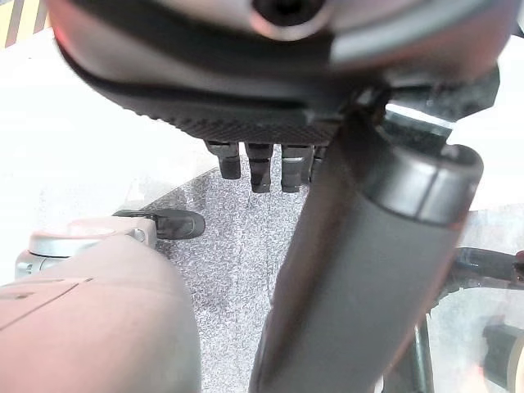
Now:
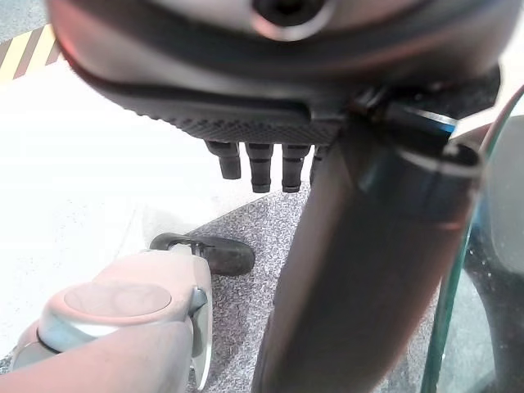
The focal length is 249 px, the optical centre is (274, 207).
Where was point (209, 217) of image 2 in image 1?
[159, 192]
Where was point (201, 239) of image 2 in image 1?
[155, 212]
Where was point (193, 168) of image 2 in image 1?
[138, 150]
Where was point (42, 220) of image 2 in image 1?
[2, 210]
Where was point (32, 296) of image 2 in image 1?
[7, 277]
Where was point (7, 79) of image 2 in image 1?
out of view
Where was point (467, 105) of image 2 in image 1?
on the gripper
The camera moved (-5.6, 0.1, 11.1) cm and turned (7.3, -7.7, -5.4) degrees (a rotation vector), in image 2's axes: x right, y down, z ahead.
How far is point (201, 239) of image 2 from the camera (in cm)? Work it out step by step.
Match in image 1: (155, 212)
Lens distortion: small
Without the rotation = (155, 212) rotated by (-7.3, 7.7, 5.4) degrees = (192, 234)
Parallax in x = 192 - 201 = -9 px, too small to triangulate
Depth ≈ 51.0 cm
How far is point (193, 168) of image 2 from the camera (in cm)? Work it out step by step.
Match in image 1: (138, 150)
Lens distortion: small
Without the rotation = (138, 150) rotated by (-7.3, 7.7, 5.4) degrees = (185, 175)
Parallax in x = 185 - 193 = -8 px, too small to triangulate
Depth ≈ 53.9 cm
